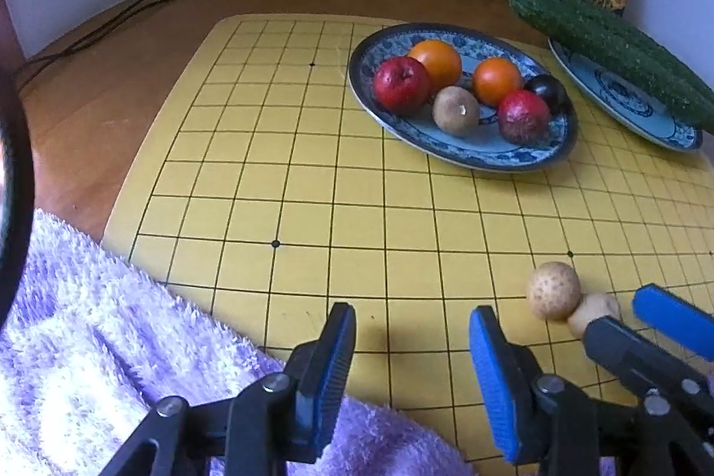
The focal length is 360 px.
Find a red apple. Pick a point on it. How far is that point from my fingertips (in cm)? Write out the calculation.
Where the fingertips would meet: pixel (408, 314), depth ≈ 13.1 cm
Red apple: pixel (400, 84), depth ≈ 17.3 cm
Forward = object depth - fingertip depth = 17.3 - 13.1 = 4.2 cm
Right of the fingertips ≈ -0.4 cm
Down from the fingertips ≈ -10.3 cm
Total distance = √(forward² + right² + down²) = √(4.2² + (-0.4)² + (-10.3)²) = 11.1 cm
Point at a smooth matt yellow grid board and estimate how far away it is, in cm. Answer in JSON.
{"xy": [265, 199], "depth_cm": 15.8}
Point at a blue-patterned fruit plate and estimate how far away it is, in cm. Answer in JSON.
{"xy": [485, 151], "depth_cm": 19.4}
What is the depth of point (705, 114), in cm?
23.7
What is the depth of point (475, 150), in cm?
19.2
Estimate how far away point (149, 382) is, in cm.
9.5
